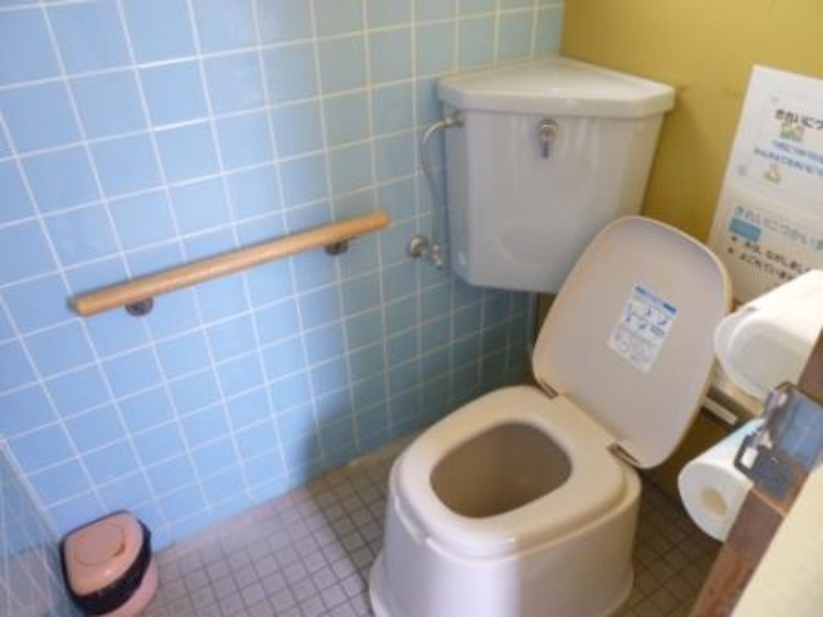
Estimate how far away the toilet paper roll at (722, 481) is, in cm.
65.1
